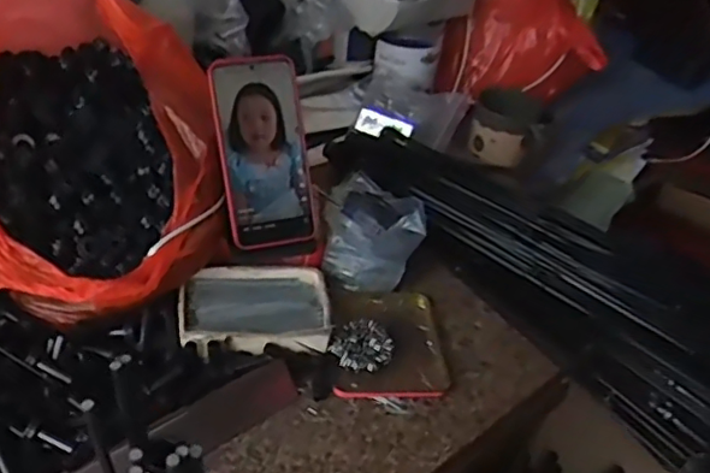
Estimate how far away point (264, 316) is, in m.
0.585
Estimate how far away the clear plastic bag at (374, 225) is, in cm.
67.2
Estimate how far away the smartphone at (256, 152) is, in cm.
59.8
